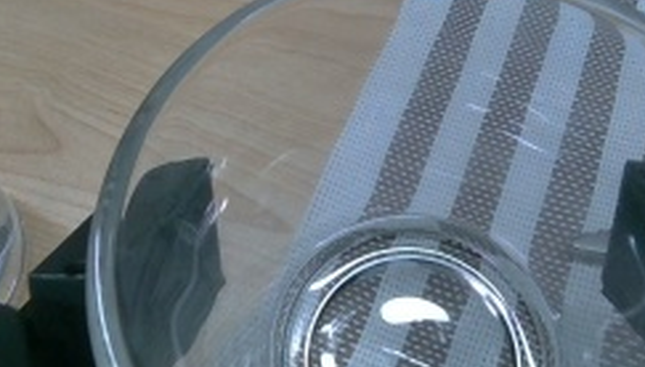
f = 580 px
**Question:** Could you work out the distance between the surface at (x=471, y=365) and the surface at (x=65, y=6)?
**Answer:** 172 millimeters

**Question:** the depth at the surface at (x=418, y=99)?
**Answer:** 164 millimeters

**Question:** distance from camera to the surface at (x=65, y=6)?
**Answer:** 199 millimeters

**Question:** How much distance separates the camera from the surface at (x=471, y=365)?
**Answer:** 132 millimeters

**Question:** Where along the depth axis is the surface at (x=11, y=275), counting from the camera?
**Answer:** 147 millimeters

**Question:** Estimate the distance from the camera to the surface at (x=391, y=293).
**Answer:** 141 millimeters

